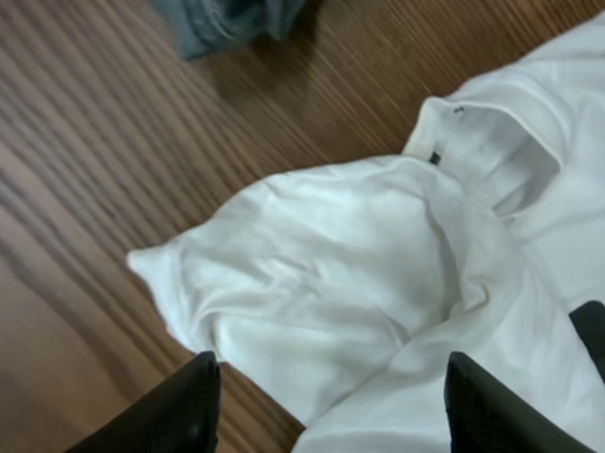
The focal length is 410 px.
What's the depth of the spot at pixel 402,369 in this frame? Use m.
around 0.177 metres

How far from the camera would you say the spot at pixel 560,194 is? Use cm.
around 17.9 centimetres

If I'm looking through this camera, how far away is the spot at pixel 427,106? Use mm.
around 165 millimetres

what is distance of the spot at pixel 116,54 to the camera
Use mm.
around 168 millimetres

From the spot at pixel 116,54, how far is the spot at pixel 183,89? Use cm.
around 2.8 centimetres

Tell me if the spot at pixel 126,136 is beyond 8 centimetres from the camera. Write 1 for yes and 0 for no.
1

